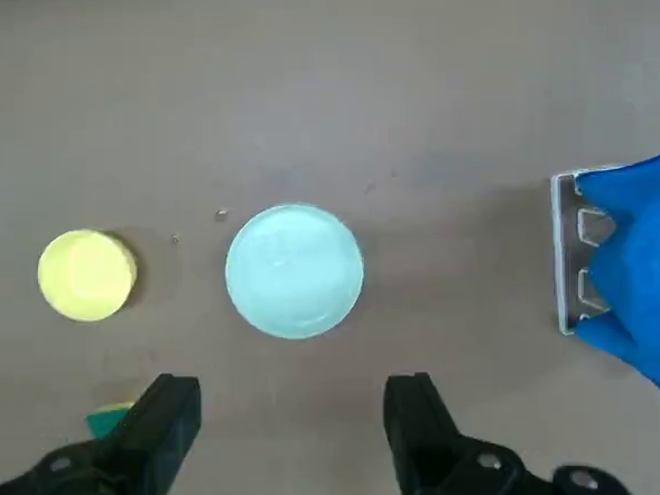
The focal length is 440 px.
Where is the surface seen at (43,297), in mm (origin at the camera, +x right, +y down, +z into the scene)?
(-404, 70, 599)

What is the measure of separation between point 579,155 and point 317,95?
363 millimetres

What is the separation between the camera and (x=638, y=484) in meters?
0.670

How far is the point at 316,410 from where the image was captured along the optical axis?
63.4 centimetres

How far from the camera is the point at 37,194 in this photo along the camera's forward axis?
576 mm

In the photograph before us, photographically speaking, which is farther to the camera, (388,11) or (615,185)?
(388,11)

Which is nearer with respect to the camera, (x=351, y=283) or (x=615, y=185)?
(x=615, y=185)

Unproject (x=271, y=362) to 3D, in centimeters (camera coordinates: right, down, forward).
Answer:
(-8.4, 16.5, 62.1)

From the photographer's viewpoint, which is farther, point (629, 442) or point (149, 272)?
point (629, 442)

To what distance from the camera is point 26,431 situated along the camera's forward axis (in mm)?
628

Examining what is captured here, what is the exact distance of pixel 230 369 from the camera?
2.039 feet

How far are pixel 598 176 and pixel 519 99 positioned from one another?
0.149 meters

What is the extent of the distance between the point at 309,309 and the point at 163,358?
0.735ft

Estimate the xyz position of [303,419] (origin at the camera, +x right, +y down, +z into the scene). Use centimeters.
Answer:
(-4.0, 25.3, 63.6)

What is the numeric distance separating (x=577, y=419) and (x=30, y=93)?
0.894 m

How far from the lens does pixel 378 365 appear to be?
0.626 metres

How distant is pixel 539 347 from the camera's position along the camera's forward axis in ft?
2.062

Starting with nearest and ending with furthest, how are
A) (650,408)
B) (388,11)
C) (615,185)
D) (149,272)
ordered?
(615,185), (388,11), (149,272), (650,408)

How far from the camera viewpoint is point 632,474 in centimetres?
66.6

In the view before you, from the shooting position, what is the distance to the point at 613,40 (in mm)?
565

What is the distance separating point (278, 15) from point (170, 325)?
1.450 ft

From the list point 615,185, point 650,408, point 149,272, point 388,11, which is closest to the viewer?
point 615,185

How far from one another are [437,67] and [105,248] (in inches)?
19.82
